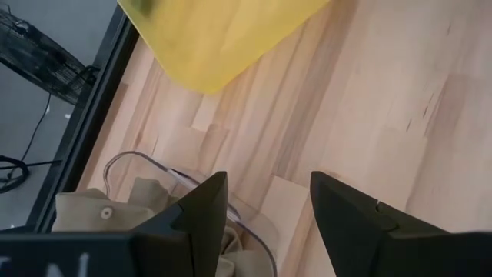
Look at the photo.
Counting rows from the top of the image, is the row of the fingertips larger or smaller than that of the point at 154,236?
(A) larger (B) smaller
(B)
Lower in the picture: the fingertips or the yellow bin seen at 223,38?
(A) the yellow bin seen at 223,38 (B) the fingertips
(B)
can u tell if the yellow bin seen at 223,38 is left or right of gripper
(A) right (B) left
(B)
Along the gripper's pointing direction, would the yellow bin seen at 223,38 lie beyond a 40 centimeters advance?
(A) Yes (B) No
(B)
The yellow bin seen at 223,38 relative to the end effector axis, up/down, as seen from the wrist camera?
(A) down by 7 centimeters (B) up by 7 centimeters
(B)
